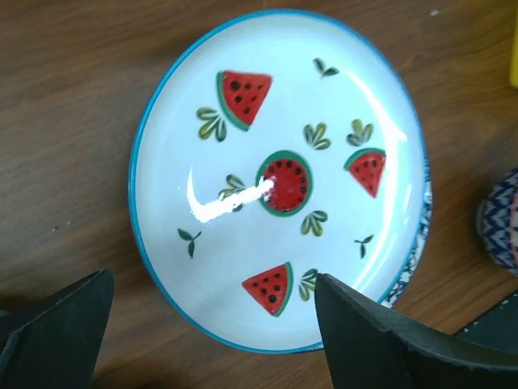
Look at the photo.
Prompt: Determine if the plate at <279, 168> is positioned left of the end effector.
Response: No.

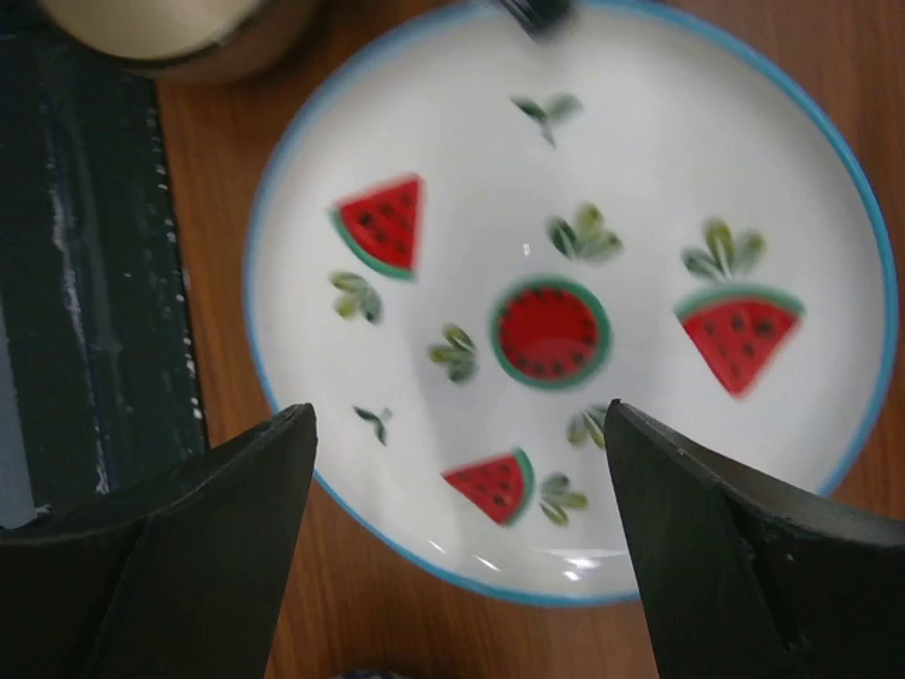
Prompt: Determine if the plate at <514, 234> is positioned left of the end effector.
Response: No.

